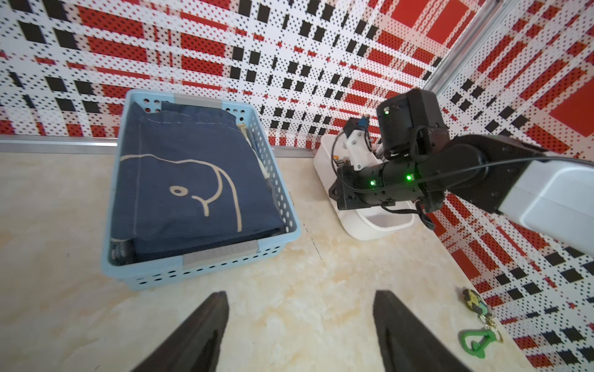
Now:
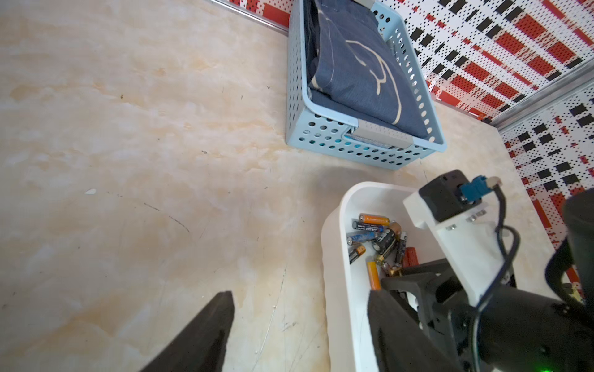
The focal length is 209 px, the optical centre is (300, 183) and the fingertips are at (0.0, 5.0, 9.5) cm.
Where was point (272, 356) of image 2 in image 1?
out of view
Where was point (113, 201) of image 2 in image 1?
out of view
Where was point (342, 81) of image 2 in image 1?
[150, 228]
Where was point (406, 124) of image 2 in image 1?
[254, 226]
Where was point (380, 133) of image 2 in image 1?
[216, 256]
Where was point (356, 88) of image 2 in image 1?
[175, 224]
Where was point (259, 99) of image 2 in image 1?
[96, 246]
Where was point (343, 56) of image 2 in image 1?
[153, 197]
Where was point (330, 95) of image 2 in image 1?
[148, 240]
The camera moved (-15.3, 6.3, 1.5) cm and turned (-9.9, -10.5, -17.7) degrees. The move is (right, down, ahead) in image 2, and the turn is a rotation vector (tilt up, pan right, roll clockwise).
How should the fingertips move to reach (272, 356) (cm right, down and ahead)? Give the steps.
Same point in image 1: out of view, so can't triangulate
Estimated depth ≈ 18.7 cm
Right of the camera ≈ -2.5 cm
Down from the camera ≈ 14.5 cm
Offset = (right, down, depth) - fingertips = (-2.5, 14.5, 18.7) - (0.0, 5.0, 9.5) = (-2.5, 9.5, 9.2) cm
Is that point where the fingertips would close? no
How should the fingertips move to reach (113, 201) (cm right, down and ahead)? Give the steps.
Same point in image 1: out of view, so can't triangulate
Estimated depth ≈ 18.6 cm
Right of the camera = (x - centre x) * depth / focal length = (113 - 300) * 18.6 / 209 = -16.6 cm
Down from the camera = (y - centre y) * depth / focal length = (201 - 183) * 18.6 / 209 = 1.6 cm
Offset = (right, down, depth) - fingertips = (-16.6, 1.6, 18.6) - (0.0, 5.0, 9.5) = (-16.6, -3.4, 9.1) cm
Is that point where the fingertips would close? no
